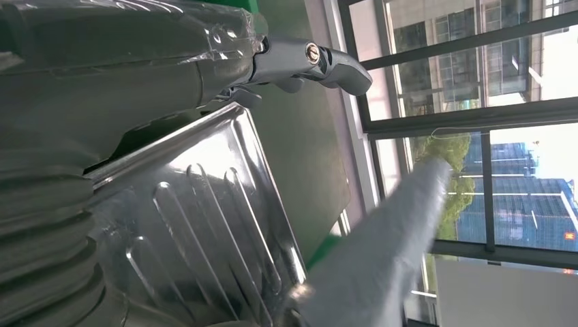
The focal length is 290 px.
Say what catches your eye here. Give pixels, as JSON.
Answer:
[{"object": "steel tray", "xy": [191, 225]}, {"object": "held parcel", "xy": [382, 259]}]

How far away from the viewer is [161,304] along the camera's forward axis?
0.875 ft
